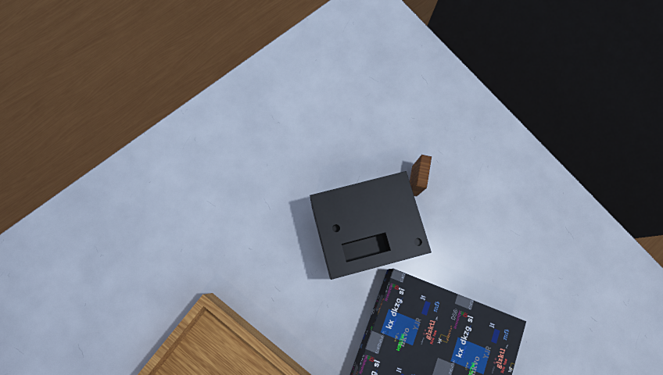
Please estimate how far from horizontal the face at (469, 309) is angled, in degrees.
0°
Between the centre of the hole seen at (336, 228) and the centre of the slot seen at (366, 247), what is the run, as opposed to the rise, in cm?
3.7 cm
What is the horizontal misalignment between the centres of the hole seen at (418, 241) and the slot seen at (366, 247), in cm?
5.5 cm
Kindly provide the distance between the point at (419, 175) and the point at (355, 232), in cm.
10.7 cm
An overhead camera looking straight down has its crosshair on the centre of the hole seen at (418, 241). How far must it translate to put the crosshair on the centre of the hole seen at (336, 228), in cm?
8.8 cm
